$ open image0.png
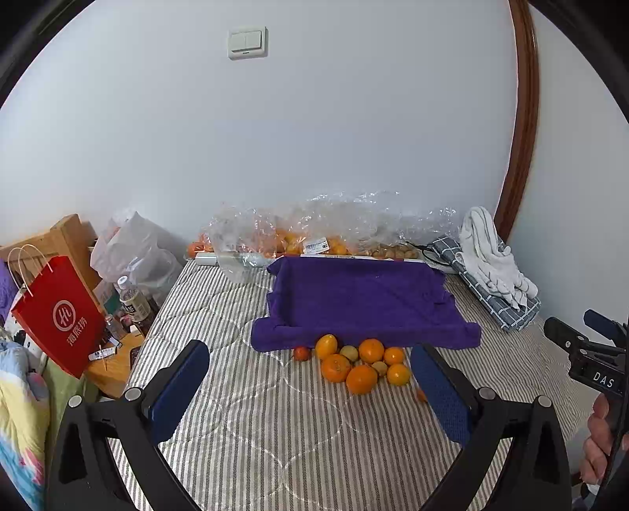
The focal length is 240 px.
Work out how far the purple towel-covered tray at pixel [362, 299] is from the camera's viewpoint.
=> 45.9 cm
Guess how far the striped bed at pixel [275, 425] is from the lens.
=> 25.4 cm
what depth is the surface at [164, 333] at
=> 36.2 cm
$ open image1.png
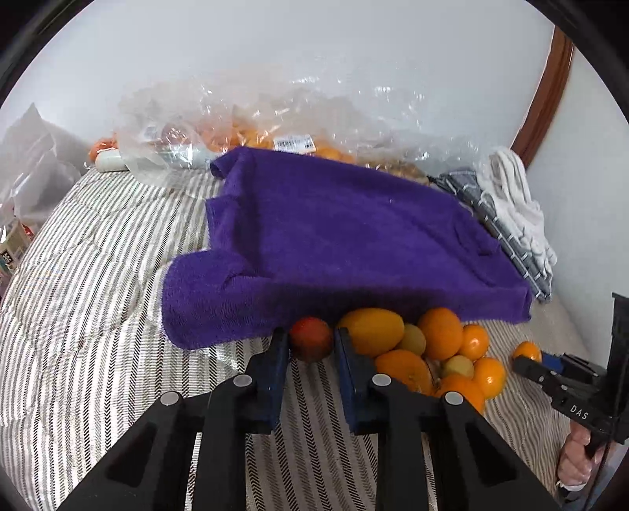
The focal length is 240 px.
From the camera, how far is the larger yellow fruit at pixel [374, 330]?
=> 12.7 cm
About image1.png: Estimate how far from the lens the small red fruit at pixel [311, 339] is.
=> 11.5 cm
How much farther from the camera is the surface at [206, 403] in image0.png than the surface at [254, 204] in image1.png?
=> 5.8 cm
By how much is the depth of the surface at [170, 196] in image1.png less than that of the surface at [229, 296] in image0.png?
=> 24.3 cm
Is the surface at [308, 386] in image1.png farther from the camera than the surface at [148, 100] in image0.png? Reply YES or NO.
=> NO
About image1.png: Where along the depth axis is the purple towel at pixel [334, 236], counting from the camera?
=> 22.1 cm
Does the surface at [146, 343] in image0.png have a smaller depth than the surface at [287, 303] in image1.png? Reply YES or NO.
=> NO
